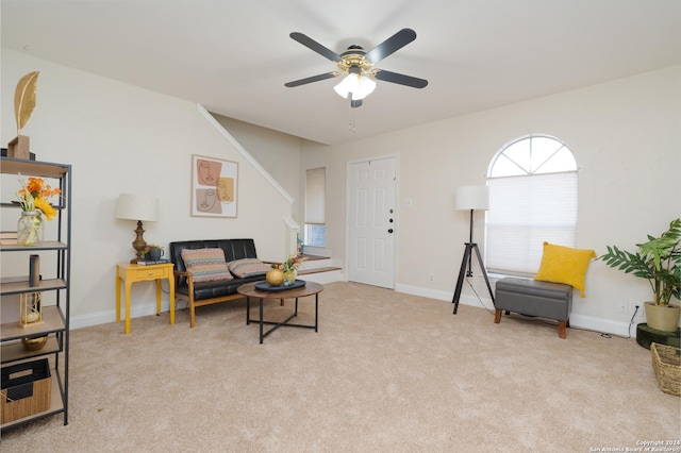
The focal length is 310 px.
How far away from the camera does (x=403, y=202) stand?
5.02 metres

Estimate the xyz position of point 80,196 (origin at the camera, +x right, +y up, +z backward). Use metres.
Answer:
(-2.67, 0.31, -3.21)

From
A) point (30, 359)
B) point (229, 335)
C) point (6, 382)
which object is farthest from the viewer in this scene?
point (229, 335)

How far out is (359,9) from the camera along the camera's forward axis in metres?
2.18

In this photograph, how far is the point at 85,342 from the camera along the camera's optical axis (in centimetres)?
279

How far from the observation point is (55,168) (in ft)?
5.60

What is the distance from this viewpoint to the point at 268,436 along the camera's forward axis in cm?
164

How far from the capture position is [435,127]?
15.2 ft

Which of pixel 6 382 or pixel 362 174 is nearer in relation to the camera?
pixel 6 382

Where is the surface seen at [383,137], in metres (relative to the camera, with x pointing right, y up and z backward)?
(0.73, 1.50, -5.27)

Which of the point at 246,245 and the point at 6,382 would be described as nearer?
the point at 6,382

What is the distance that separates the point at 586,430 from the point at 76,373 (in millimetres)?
3298

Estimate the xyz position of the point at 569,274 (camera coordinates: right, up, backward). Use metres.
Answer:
(2.41, -0.51, -3.29)

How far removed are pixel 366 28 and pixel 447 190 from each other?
2.72 metres

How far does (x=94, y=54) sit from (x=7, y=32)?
55cm

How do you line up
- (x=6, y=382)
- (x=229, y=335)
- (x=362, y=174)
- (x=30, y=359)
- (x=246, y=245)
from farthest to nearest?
1. (x=362, y=174)
2. (x=246, y=245)
3. (x=229, y=335)
4. (x=30, y=359)
5. (x=6, y=382)

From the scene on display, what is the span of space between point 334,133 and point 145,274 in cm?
348

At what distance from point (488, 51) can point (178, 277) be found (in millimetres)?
3883

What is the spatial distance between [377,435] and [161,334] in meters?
2.39

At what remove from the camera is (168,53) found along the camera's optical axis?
2826 millimetres

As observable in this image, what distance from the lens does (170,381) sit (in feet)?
7.14

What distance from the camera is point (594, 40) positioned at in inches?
99.7
